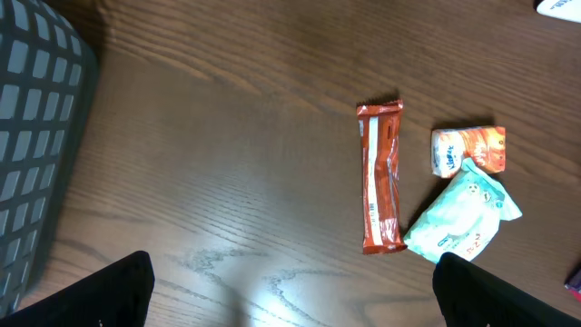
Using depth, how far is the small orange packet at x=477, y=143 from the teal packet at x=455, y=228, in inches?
~3.8 in
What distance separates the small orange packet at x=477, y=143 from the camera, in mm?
~326 mm
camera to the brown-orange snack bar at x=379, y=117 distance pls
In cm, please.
~33.6 cm
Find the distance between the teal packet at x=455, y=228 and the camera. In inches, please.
~12.9 in
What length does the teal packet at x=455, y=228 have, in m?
~0.114 m
